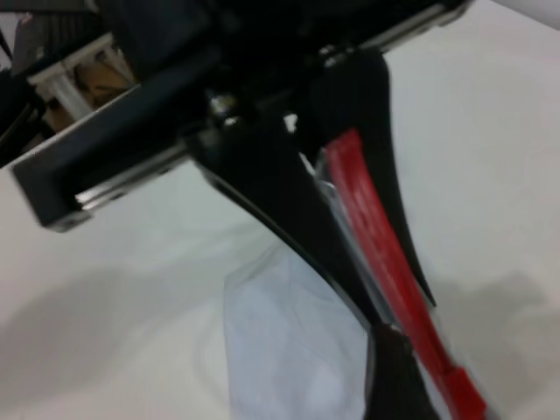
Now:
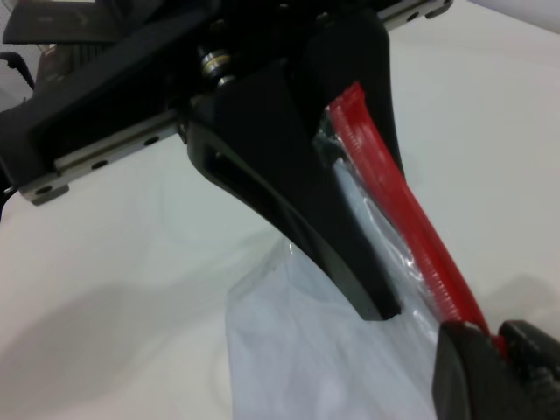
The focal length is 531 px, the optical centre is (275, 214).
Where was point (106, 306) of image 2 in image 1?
[103, 290]
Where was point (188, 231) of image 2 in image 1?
[184, 217]
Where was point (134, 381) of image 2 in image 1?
[134, 364]
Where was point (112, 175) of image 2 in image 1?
hidden
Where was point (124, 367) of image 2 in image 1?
[124, 350]
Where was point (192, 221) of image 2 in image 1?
[187, 208]
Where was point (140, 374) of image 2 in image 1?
[140, 358]
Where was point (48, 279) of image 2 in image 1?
[44, 262]
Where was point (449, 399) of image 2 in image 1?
on the gripper
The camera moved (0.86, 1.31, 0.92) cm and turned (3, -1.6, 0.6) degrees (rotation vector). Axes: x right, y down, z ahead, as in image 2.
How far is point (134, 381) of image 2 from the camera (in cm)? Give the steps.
In image 1: (134, 364)
Lens distortion: small
With the camera's turn undone = (134, 364) rotated by (-3, 1.6, -0.6) degrees = (149, 395)
Disparity in x = 149 - 134 = 15 px
Pixels from centre = 149 - 275 = -126 px
Depth = (focal length * move right - pixels from centre * move ahead) / disparity = (531 * 0.86 - (-126) * 0.92) / 15 = (456.66 - (-115.92)) / 15 = 572.58 / 15 = 38.2 cm
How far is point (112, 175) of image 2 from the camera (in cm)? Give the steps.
In image 1: hidden, so can't triangulate
Depth: about 58.7 cm
